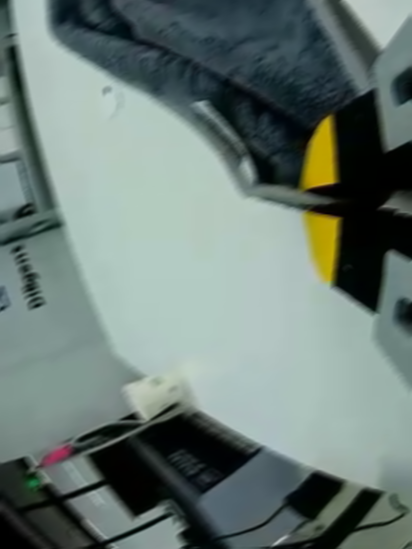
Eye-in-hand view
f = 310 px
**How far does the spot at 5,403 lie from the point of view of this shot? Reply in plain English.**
Around 1.88 meters.

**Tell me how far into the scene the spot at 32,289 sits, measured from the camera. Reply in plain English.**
Roughly 2.17 meters from the viewpoint.

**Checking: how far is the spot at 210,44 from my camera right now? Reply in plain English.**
The camera is 0.14 meters from the spot at 210,44.

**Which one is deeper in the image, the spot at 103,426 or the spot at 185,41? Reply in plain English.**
The spot at 103,426, I'd say.

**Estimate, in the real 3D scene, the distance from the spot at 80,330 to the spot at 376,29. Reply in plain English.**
2.56 meters or so.

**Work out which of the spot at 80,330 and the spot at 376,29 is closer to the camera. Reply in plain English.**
That would be the spot at 376,29.

